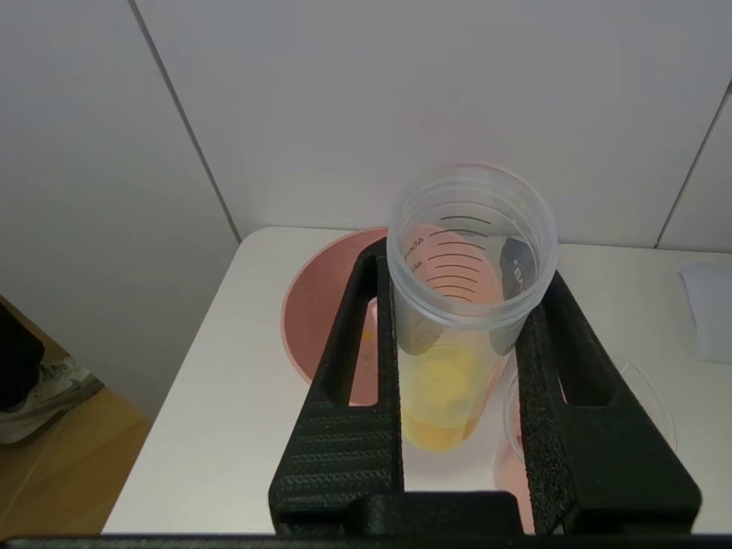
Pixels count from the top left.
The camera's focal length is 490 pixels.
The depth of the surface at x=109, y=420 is 122.2cm.
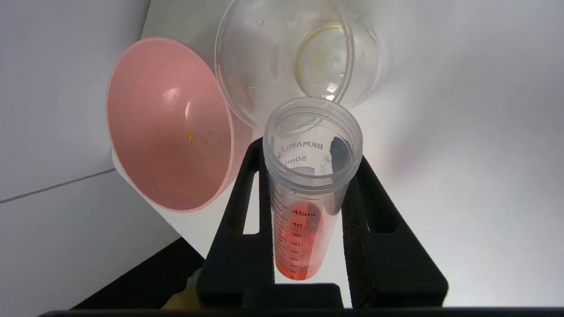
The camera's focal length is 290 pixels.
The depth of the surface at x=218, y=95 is 28.7cm.
